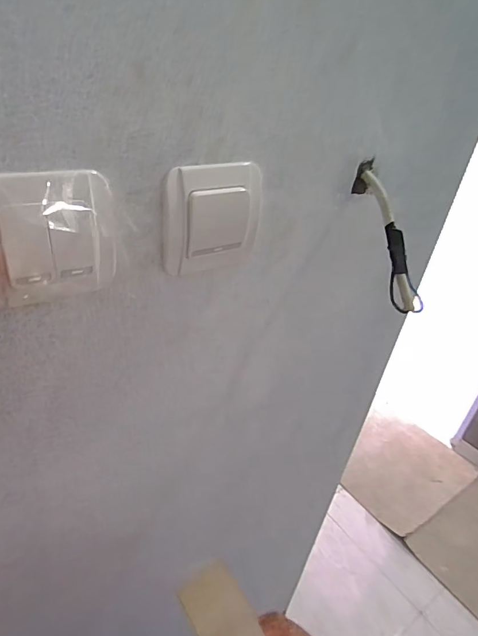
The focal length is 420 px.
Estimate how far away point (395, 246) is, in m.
0.38
